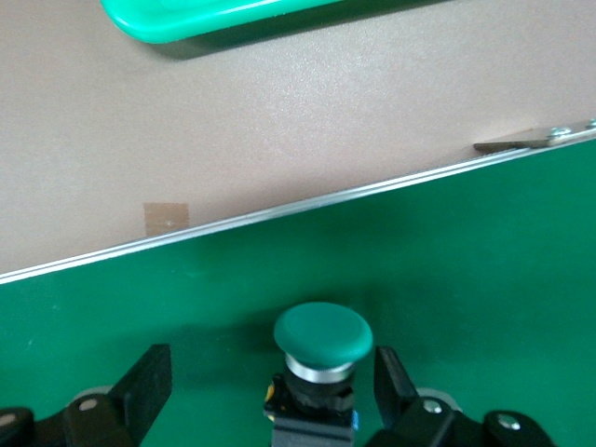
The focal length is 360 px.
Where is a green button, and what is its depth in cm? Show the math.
Location: (323, 335)
Endpoints: (274, 335), (372, 335)
Size in the image = 372 - 274 = 98 px
True size ≈ 3.9 cm
Depth = focal length × true size / size in the image = 360 × 3.9 / 98 = 14.3 cm
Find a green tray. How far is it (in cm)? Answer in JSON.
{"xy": [152, 20], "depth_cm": 18.3}
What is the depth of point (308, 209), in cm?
15.0
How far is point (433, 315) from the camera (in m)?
0.154
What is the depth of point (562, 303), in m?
0.149
